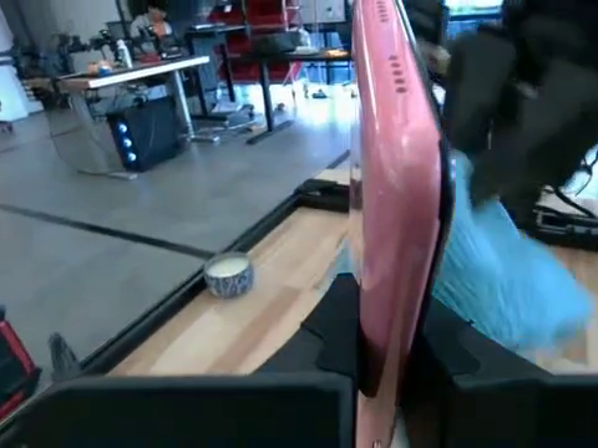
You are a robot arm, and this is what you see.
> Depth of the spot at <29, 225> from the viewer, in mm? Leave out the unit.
3011
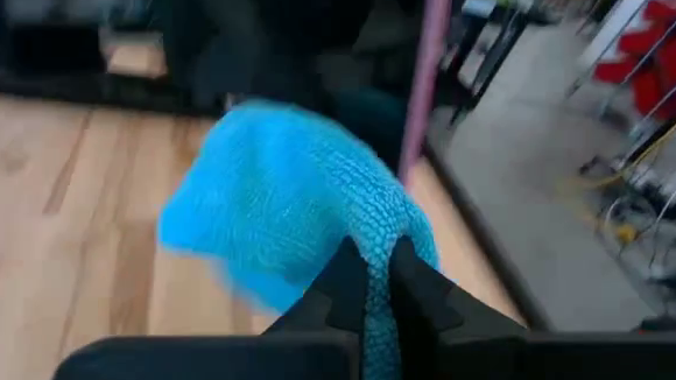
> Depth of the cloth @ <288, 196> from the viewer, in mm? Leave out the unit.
118
